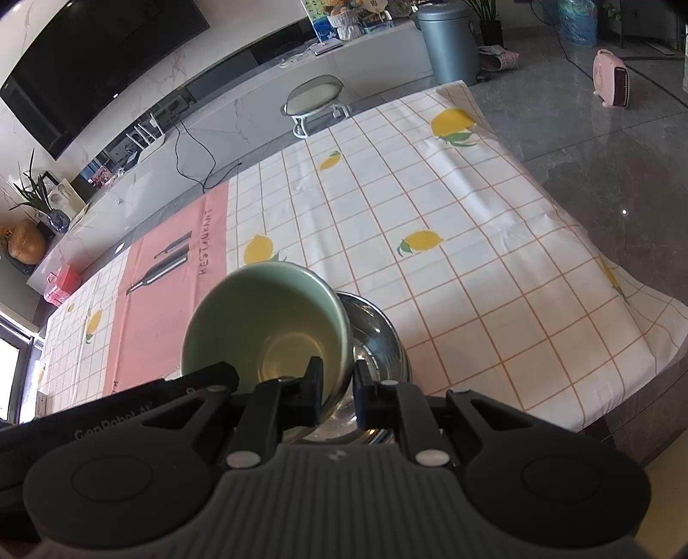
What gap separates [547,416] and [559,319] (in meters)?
0.086

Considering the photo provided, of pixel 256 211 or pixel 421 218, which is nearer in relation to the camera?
pixel 421 218

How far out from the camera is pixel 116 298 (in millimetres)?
528

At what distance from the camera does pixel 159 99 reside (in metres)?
1.292

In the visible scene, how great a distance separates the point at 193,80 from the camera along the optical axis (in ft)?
4.264

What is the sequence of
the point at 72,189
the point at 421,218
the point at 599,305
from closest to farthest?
the point at 599,305 → the point at 421,218 → the point at 72,189

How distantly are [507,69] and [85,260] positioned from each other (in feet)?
8.866

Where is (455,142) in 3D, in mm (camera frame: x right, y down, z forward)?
(162, -205, 394)

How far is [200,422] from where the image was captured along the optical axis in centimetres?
6.8

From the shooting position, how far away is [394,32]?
1099 mm

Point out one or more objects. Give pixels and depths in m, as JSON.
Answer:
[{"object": "green bowl", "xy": [266, 327], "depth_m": 0.172}]

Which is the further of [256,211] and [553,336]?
[256,211]

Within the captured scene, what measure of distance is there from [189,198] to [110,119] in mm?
726

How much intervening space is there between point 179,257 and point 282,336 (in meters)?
0.408

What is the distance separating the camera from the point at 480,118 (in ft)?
1.620

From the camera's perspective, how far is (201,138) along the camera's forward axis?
133.1 centimetres

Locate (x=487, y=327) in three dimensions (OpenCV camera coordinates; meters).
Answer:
(0.130, 0.033, 0.261)

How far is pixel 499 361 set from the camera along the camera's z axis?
0.242m
